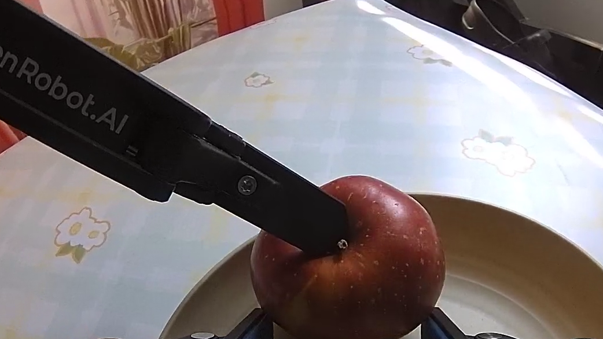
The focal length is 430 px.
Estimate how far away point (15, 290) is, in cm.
20.2
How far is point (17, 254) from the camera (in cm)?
22.2
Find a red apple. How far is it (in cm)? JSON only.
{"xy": [361, 296], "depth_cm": 11.3}
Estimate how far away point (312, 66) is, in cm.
34.3
